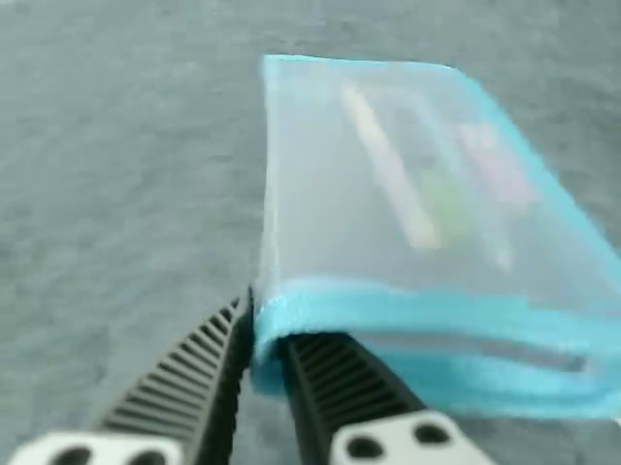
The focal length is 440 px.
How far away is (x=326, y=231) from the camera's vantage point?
0.588 feet

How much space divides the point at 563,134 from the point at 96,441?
0.236m

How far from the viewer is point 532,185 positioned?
19.1 cm

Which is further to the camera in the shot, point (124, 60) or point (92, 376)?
point (124, 60)

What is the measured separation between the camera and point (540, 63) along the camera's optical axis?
0.241 meters

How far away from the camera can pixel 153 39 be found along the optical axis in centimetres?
29.7

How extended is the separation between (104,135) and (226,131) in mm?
74

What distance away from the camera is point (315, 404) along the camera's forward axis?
8.6 cm

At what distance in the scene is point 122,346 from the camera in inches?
7.91

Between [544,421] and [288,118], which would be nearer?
[544,421]

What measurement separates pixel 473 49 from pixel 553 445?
209mm

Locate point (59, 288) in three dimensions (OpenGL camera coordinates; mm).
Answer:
(-123, -26, -217)

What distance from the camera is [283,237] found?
17.7cm

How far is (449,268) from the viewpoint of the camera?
0.169 meters

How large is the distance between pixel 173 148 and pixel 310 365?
189mm

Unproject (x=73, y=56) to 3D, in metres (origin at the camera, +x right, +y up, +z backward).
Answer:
(-0.159, 0.120, -0.295)

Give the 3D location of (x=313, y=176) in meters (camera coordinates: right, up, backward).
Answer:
(0.002, 0.026, -0.195)

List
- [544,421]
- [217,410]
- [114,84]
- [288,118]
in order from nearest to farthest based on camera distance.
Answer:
[217,410] < [544,421] < [288,118] < [114,84]

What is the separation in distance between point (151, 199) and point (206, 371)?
16.3cm

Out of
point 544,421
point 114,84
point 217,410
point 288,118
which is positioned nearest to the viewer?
point 217,410

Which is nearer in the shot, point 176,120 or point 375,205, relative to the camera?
point 375,205

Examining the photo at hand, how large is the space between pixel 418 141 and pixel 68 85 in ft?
0.740

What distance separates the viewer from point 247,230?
0.220 meters
